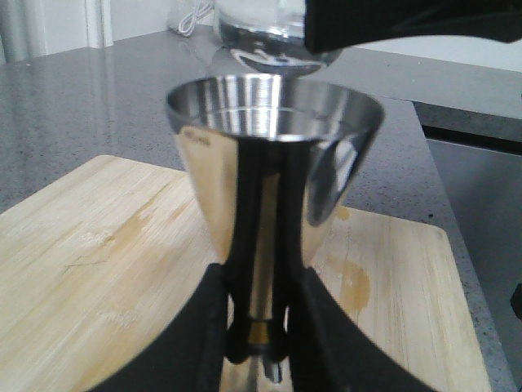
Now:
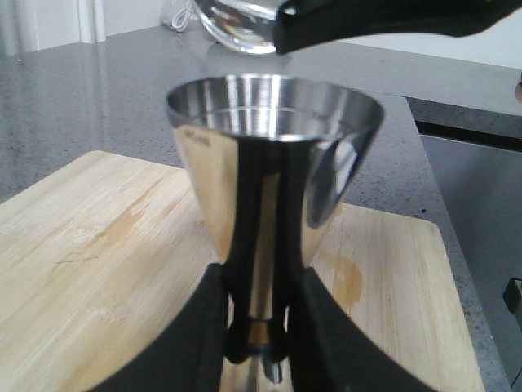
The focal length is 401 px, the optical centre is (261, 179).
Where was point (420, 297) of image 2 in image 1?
[428, 303]
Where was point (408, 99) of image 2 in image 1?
[414, 103]
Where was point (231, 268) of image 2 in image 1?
on the gripper
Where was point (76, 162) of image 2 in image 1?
[84, 167]
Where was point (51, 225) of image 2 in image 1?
[61, 229]
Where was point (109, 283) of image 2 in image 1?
[118, 287]
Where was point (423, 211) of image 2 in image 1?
[430, 216]
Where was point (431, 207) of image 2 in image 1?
[438, 211]
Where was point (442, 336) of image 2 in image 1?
[450, 342]
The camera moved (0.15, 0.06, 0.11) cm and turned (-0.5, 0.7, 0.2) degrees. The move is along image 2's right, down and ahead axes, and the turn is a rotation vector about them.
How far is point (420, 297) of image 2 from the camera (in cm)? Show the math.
Same point in image 1: (428, 303)
Lens distortion: small
Corrected for the turn = (428, 303) rotated by (0.5, -0.7, -0.2) degrees = (422, 298)
Shift in x = 422 - 420 = 2 px, too small to triangulate
Estimated depth ≈ 22.0 cm
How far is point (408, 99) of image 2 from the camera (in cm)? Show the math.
Same point in image 1: (414, 103)
Lens distortion: small
Corrected for the turn = (414, 103) rotated by (0.5, -0.7, -0.2) degrees = (408, 99)
Shift in x = 408 - 408 = 0 px, too small to triangulate
Estimated depth ≈ 70.9 cm
